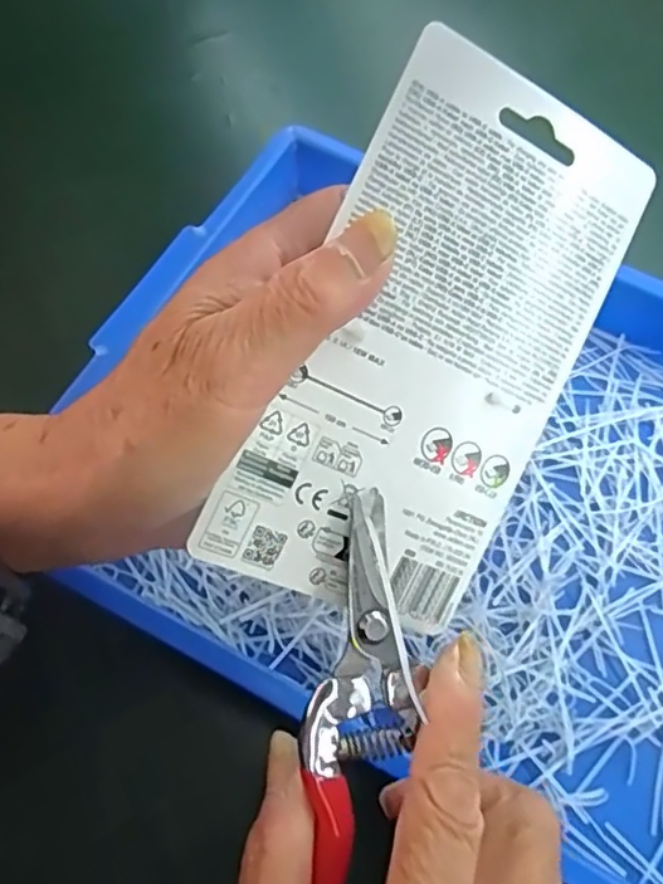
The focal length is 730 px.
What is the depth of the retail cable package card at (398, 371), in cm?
23.6
